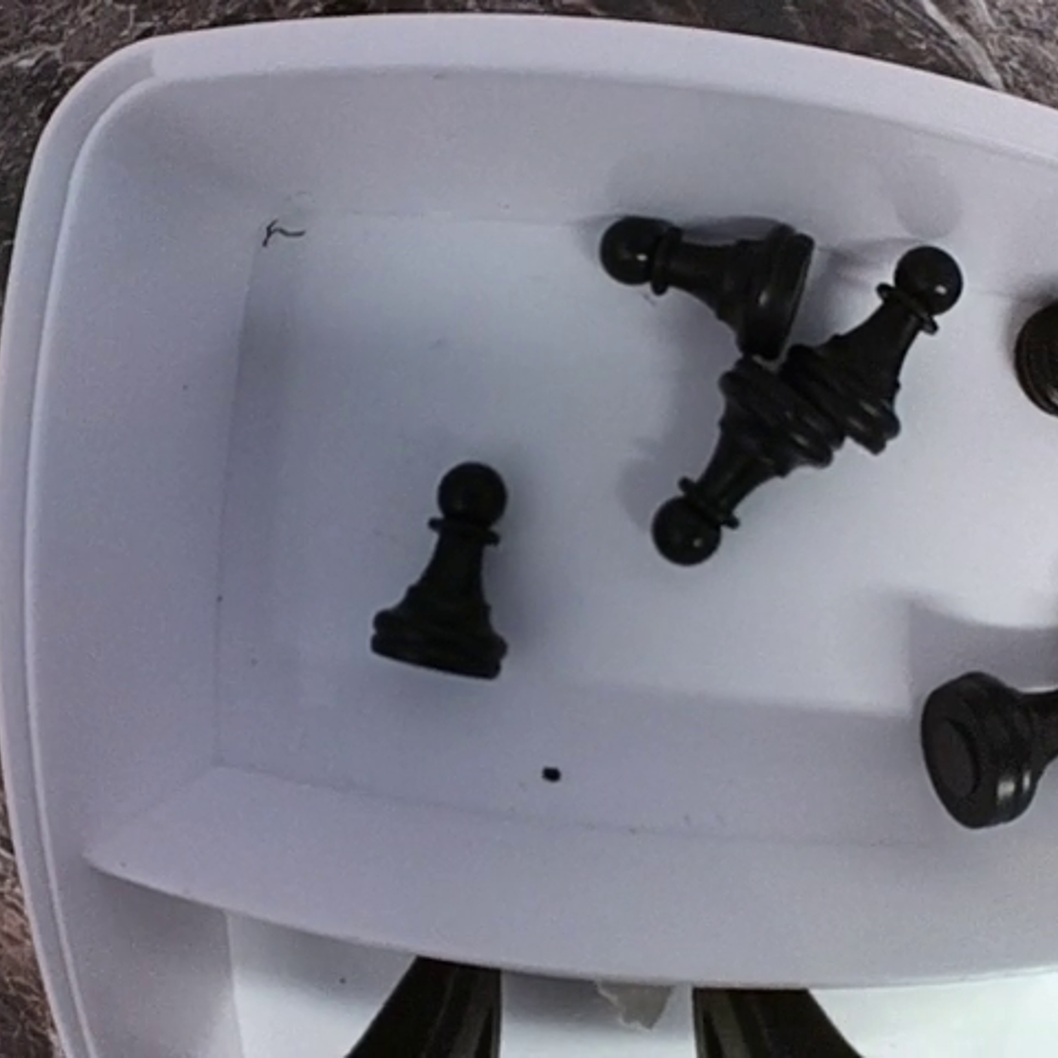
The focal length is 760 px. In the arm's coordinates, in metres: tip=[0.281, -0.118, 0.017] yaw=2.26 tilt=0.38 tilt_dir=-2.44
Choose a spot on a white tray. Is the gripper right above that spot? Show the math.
White tray: pixel (232, 413)
Going straight down, the gripper lands at: (596, 920)
Offset right in the image ≈ -0.047 m
Offset up in the image ≈ 0.071 m
Image right, in the arm's axes = (cos(yaw), sin(yaw)) = (cos(2.26), sin(2.26)) = (-0.636, 0.772)
Image up, in the arm's axes = (-sin(yaw), cos(yaw)) = (-0.772, -0.636)
Move = offset right × image right + offset up × image up = -0.047 × (-0.636, 0.772) + 0.071 × (-0.772, -0.636) = (-0.025, -0.081) m
New position = tip + move = (0.281, -0.118) + (-0.025, -0.081) = (0.256, -0.199) m
Distance to move = √((-0.025)² + (-0.081)²) = 0.085 m
Lined up (within 0.02 m)? 0.085 ≥ 0.02, so no
